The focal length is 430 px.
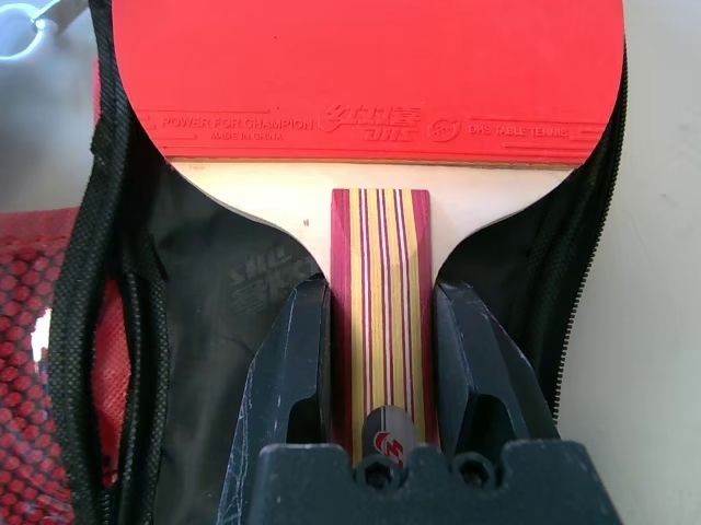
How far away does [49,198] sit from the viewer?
5.87 inches

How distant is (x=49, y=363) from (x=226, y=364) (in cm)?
5.0

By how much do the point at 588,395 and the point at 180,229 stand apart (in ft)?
0.448

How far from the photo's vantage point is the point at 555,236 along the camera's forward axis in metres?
0.128

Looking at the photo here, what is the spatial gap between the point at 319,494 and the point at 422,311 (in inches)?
2.33

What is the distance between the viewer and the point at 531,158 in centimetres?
11.6

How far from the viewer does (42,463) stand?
0.124m

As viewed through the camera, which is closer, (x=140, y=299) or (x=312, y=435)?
(x=312, y=435)

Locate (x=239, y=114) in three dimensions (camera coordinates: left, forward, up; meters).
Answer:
(0.028, 0.116, 0.040)

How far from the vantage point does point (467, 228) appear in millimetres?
114

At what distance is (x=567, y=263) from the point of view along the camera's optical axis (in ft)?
0.413

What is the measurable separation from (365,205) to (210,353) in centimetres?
6.5

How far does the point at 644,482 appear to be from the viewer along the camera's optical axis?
123mm

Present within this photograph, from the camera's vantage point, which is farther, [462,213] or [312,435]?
[462,213]

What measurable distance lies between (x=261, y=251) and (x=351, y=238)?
37 millimetres

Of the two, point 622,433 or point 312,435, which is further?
point 622,433

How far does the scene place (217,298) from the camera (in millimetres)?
134

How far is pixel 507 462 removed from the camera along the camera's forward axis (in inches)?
2.36

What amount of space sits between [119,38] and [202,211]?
0.172 feet

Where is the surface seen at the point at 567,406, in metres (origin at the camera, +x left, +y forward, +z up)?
(-0.067, 0.129, -0.043)

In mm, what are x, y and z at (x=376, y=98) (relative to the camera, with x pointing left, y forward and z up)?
(-9, 117, 45)
